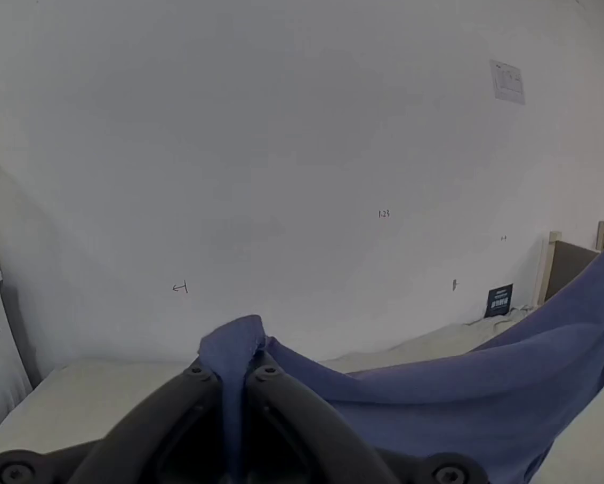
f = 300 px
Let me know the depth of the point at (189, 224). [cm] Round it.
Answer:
82
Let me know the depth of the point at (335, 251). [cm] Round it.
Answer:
94
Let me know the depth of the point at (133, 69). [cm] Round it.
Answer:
68
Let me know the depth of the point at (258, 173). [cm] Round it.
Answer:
84
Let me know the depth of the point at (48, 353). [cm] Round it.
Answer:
80
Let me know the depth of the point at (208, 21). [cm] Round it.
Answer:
70
